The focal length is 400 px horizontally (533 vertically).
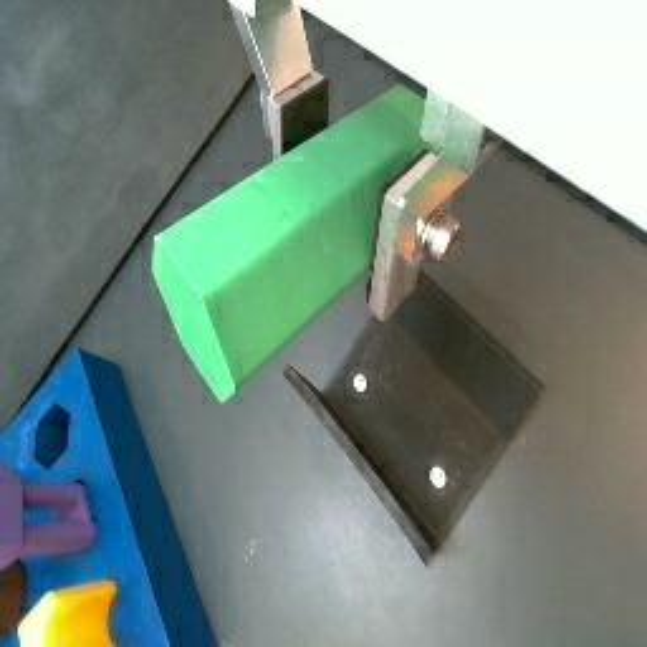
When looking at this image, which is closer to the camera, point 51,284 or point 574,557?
point 574,557

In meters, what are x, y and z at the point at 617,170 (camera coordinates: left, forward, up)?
(-0.047, 0.061, 0.018)

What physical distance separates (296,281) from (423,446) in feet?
0.662

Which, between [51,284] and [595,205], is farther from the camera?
[51,284]

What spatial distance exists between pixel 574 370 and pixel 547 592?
0.364ft

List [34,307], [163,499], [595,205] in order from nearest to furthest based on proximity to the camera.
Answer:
[595,205], [163,499], [34,307]

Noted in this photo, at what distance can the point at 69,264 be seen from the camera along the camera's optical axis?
41.5 centimetres

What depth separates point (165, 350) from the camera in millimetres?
389

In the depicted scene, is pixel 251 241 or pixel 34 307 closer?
pixel 251 241

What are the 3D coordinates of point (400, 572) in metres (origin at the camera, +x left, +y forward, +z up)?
(-0.059, 0.276, -0.129)

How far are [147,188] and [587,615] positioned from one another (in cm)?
46.1

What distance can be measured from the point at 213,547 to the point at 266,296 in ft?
0.879

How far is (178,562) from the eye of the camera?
318 mm

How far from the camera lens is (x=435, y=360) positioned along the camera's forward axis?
0.964ft

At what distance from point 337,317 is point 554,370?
0.164 metres

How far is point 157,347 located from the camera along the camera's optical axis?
0.393 metres

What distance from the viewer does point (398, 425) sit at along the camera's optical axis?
0.961 ft

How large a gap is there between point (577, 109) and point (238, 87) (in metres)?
0.424

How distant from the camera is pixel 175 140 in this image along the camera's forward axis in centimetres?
42.2

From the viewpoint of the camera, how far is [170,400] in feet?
1.225

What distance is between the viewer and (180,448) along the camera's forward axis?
35.7 centimetres

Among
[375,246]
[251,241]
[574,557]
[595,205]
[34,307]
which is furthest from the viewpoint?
[34,307]

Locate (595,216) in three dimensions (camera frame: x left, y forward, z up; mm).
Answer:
(-207, 290, 61)
